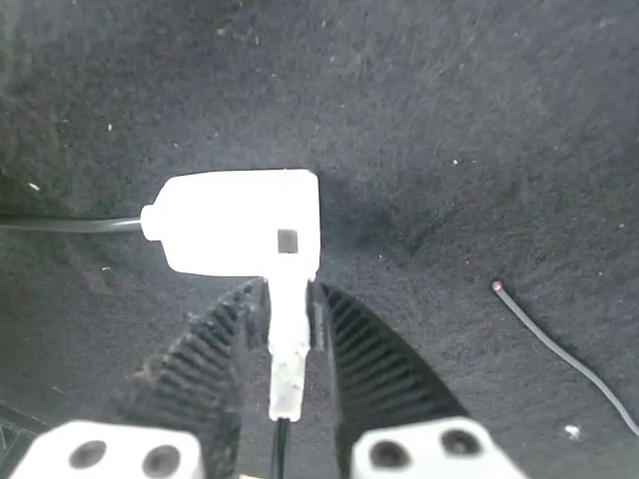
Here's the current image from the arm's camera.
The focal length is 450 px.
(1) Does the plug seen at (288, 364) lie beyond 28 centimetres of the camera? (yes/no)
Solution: no
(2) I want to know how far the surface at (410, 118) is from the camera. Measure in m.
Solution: 0.125 metres
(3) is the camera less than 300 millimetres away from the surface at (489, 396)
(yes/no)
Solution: yes
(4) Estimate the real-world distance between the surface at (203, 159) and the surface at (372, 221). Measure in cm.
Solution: 5.7 centimetres
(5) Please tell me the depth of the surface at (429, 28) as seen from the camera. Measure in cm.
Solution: 11.1 centimetres
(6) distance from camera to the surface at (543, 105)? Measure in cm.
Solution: 12.1 centimetres
